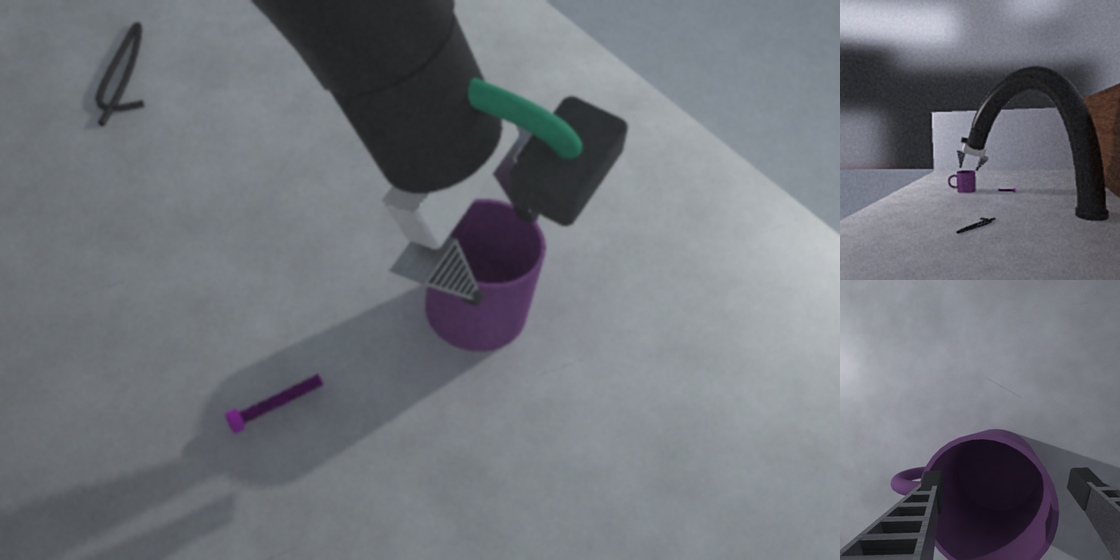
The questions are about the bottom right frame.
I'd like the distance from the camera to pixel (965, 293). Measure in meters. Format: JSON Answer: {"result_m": 0.193}
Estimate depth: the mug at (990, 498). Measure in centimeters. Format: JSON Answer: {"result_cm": 18.3}
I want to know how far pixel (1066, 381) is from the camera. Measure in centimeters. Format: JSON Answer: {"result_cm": 17.7}
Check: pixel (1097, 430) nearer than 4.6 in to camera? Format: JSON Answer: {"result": false}
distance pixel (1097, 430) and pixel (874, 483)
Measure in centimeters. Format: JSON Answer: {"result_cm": 22.5}
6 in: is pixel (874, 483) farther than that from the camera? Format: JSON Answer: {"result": true}
